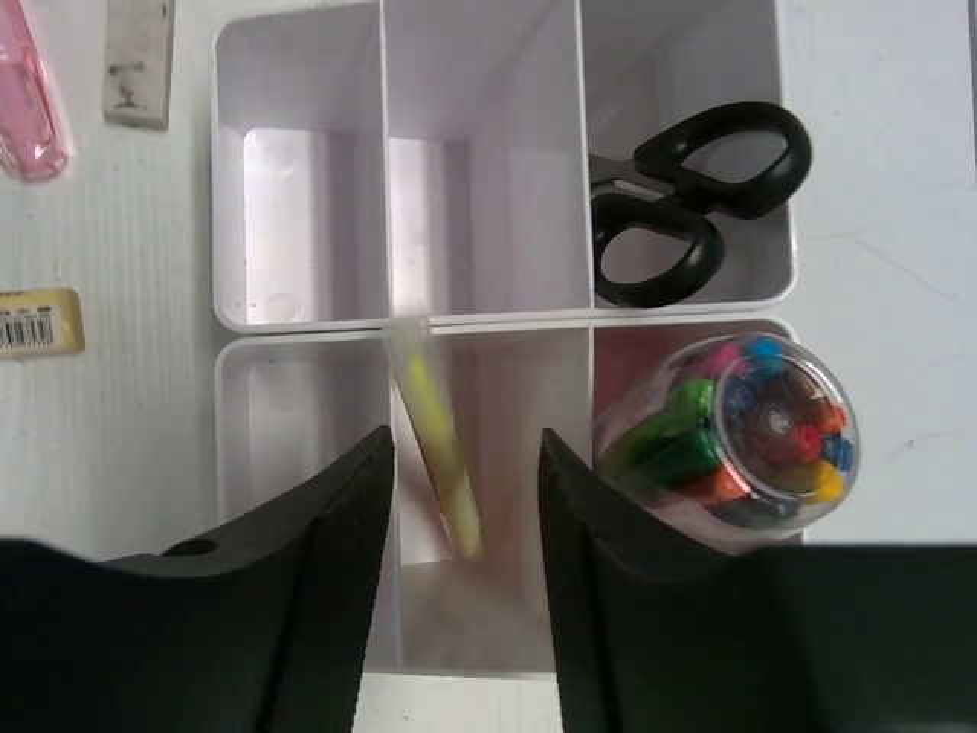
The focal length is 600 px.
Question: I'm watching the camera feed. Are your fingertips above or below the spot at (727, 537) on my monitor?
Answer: above

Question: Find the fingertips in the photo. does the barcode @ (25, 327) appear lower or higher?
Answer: higher

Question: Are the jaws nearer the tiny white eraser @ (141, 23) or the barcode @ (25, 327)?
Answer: the barcode

